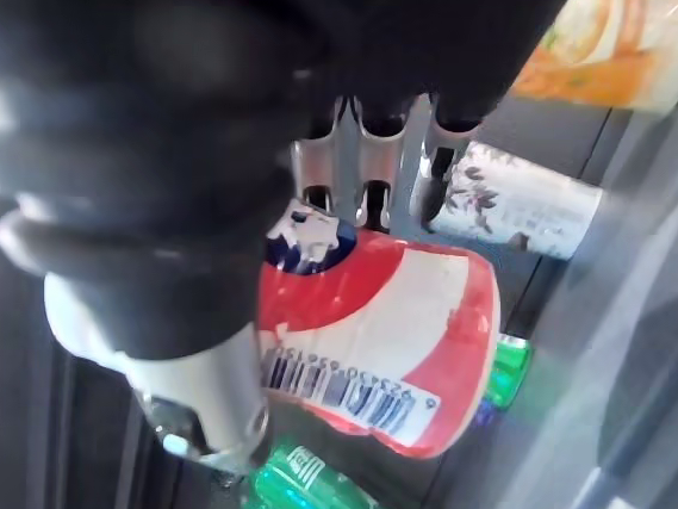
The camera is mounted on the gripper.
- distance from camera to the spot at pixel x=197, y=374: 2.7 inches
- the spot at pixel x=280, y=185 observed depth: 2.4 inches
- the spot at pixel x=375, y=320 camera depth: 3.7 inches
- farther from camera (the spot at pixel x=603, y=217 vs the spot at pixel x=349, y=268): the spot at pixel x=603, y=217
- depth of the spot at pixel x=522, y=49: 2.9 inches
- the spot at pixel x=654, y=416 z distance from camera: 3.8 inches
